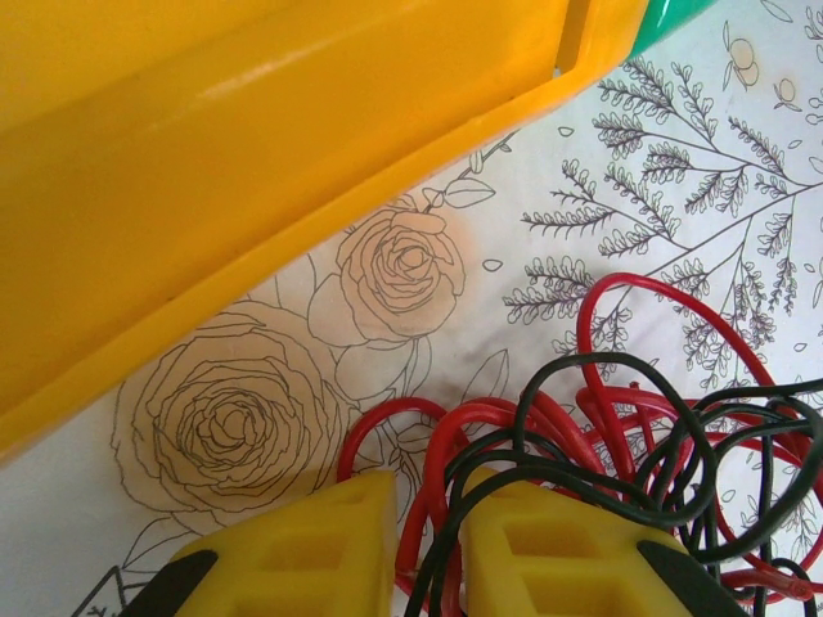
<question>Which half of the picture (right or left) would you mask so that the part of the floral-print table cloth at pixel <678, 174> stays visible? Return JSON.</question>
<answer>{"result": "left"}</answer>
<question>If a spotlight crossed the photo starting at the right edge, would it light the floral-print table cloth at pixel <678, 174> before or after lighting the centre? Return JSON.</question>
<answer>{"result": "before"}</answer>
